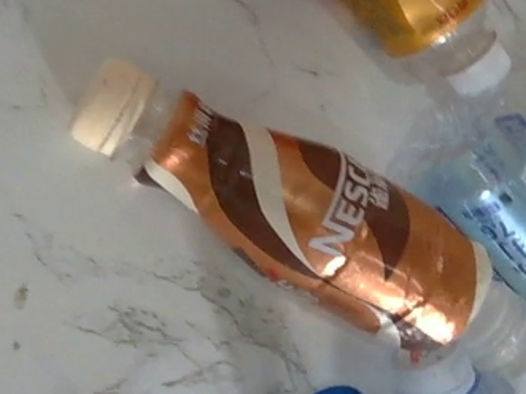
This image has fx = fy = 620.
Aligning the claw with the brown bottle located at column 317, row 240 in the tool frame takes 0.02 m to the right and 0.06 m down.
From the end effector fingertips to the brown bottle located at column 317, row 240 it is 0.12 m.
